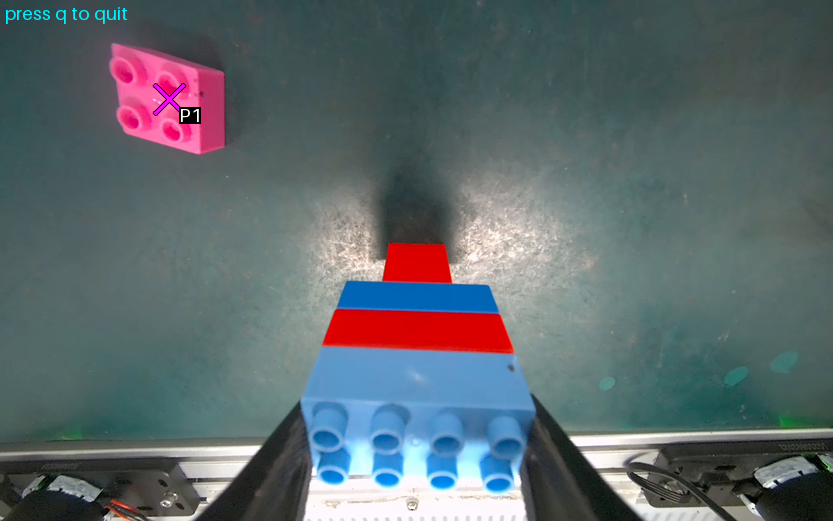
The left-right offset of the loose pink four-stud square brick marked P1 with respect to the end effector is 97 mm left.
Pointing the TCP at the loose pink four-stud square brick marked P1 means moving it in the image up.
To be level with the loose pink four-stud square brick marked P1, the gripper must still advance 67 mm.
